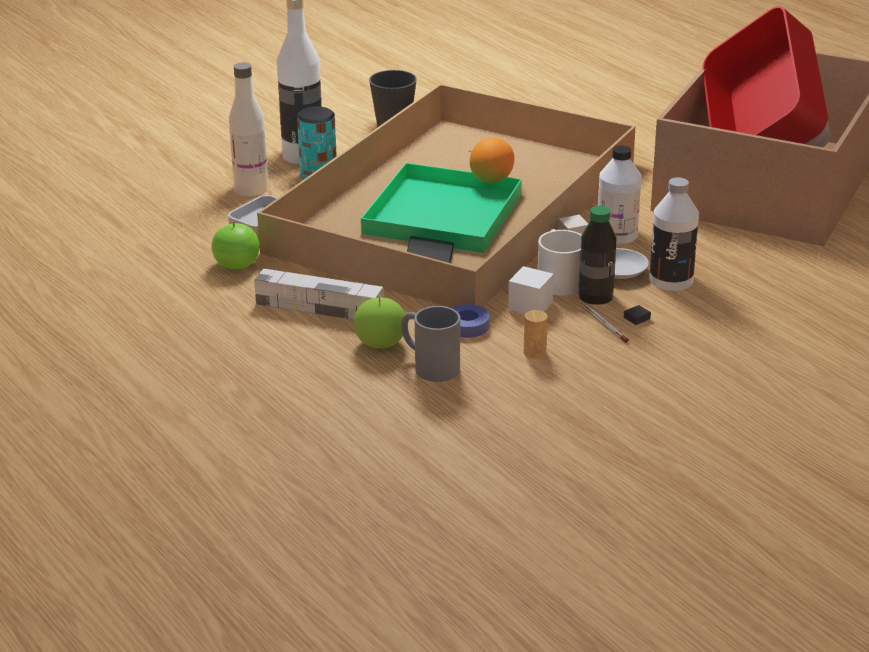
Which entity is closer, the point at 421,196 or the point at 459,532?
the point at 459,532

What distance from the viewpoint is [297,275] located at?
100.12 inches

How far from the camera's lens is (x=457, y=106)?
3.101m

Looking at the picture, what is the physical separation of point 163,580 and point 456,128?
134.8 cm

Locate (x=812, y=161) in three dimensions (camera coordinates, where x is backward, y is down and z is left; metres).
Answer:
(-2.641, -0.263, -0.605)

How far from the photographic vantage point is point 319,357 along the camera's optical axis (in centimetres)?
242.5

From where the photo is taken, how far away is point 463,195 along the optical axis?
2858 millimetres

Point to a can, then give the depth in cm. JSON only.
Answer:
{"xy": [316, 138], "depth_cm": 286.6}

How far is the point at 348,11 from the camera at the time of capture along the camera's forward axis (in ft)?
11.935

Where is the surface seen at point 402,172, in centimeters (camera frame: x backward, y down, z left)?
(-289.9, -26.9, 5.5)

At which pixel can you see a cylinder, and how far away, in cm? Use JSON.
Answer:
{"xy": [535, 334], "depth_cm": 239.7}

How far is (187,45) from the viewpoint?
3477 millimetres

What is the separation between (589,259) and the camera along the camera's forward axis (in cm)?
251.3

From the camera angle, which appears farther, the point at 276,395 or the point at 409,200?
the point at 409,200

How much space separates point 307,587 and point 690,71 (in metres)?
1.723

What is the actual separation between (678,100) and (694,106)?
0.109m

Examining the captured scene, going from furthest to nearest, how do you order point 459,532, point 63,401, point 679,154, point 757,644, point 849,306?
point 679,154, point 849,306, point 63,401, point 459,532, point 757,644

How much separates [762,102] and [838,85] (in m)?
0.205

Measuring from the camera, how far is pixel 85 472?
7.172 ft
